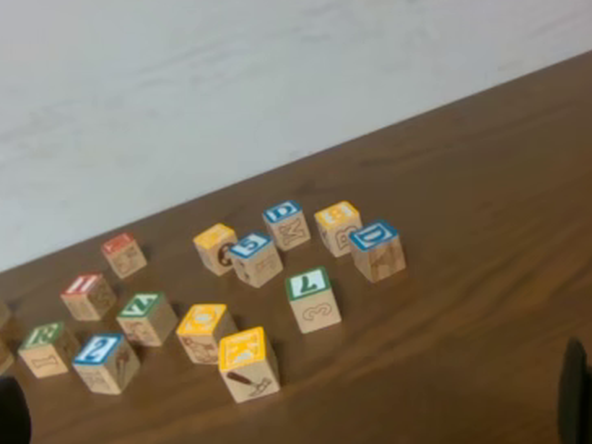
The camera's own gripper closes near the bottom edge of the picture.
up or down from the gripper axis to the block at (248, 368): down
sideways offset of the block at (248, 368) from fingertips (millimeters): left: 23
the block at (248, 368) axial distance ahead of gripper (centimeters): 18.5
